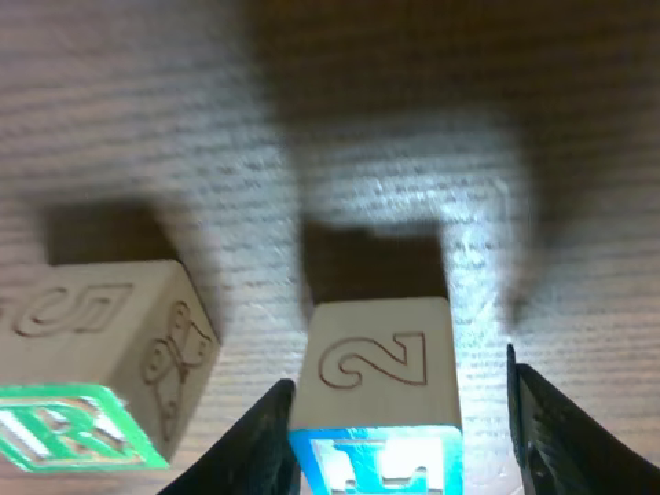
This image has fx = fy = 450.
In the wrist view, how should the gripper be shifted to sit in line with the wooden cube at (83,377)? left: 0.048 metres / up: 0.023 metres
